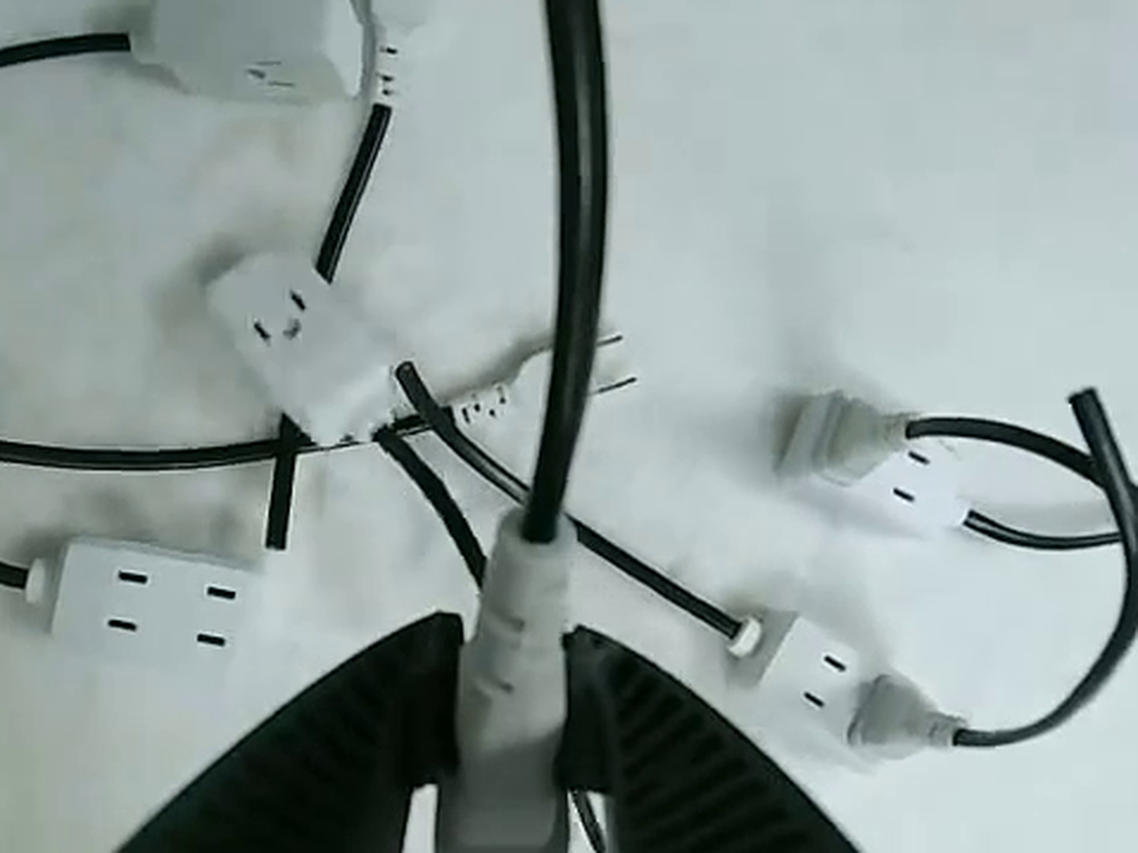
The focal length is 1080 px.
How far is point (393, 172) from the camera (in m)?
0.305
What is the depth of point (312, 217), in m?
0.300
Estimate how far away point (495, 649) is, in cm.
11.5
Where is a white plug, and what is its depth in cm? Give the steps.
Position in the image: (267, 36)
Edges: (136, 31), (364, 41)
Span in the image = √((364 − 136)² + (41 − 31)²) = 228 px
Physical span ≈ 6.0 cm
Depth = focal length × physical span / span in the image = 1080 × 6.0 / 228 = 28.4 cm
